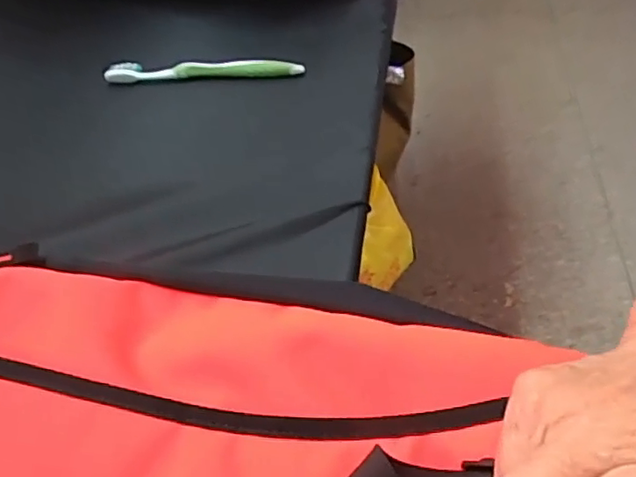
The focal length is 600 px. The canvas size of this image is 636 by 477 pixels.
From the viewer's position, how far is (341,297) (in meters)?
0.330

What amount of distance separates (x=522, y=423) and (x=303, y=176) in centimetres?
48.8

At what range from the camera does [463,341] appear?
304 millimetres

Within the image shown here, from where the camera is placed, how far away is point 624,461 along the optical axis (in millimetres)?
166

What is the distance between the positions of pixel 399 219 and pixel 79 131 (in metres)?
0.371

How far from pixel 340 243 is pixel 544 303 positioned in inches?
38.52

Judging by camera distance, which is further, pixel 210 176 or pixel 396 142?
pixel 396 142

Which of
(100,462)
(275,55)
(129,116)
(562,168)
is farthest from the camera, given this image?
(562,168)

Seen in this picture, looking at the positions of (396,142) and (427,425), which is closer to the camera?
(427,425)

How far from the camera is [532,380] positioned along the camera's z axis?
214 millimetres

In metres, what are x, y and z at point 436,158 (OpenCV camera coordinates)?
(0.317, -0.215, 1.612)

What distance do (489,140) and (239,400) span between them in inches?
60.38

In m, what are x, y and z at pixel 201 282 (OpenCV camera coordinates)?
(-0.065, 0.025, 0.336)

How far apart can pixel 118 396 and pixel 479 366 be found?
0.558 feet

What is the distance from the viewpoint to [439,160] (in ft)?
5.291

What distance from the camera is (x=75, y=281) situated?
0.325 m

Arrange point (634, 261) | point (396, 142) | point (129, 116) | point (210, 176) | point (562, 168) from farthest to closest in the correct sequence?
point (562, 168) > point (634, 261) > point (396, 142) > point (210, 176) > point (129, 116)

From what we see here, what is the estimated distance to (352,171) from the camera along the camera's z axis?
667mm

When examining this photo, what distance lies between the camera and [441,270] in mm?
1370

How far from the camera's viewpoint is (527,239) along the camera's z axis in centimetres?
140.9

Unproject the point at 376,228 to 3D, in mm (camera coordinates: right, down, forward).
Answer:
(67, -11, 682)

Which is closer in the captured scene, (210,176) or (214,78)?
(214,78)

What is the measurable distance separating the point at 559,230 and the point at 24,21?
3.880 feet
